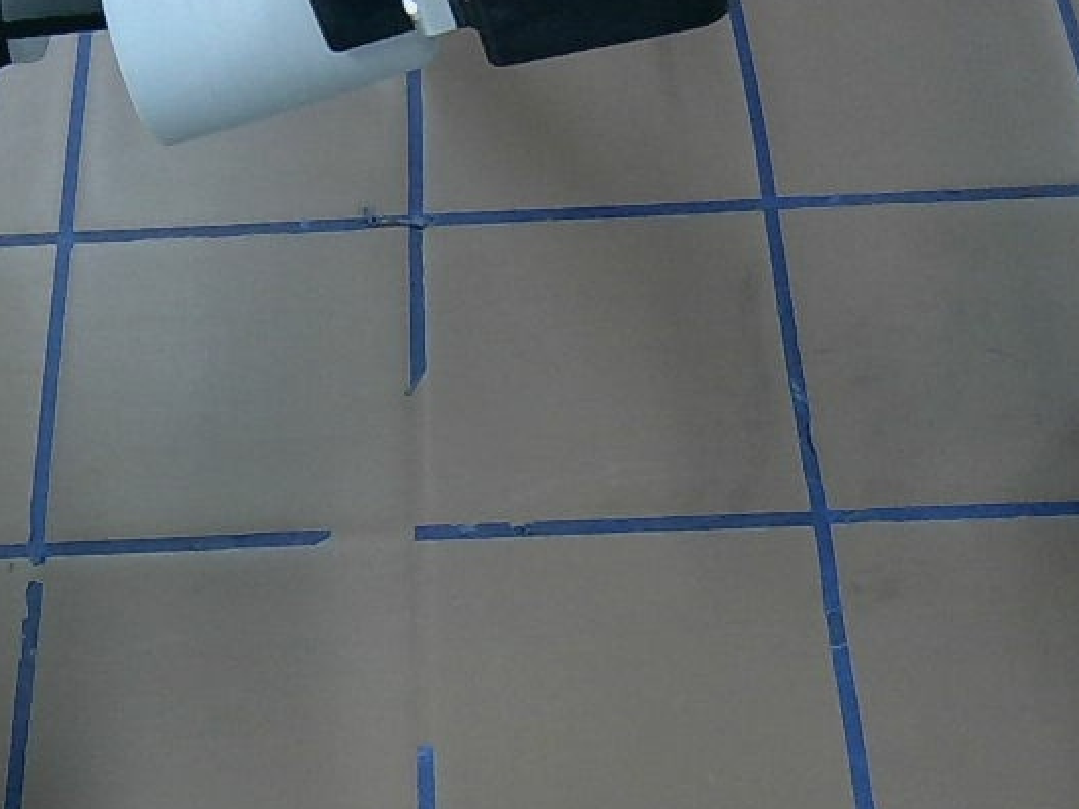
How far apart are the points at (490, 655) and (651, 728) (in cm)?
10.3
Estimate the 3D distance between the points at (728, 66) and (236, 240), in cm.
37.9
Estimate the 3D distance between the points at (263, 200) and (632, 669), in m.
0.423
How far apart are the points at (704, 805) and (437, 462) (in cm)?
26.9
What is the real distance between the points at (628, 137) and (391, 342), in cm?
23.2
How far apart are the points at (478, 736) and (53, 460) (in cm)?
32.9
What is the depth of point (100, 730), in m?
0.840
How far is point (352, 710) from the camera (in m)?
0.838
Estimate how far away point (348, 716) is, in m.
0.835
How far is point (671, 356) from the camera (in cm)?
92.5
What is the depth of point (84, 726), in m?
0.841
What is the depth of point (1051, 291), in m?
0.933
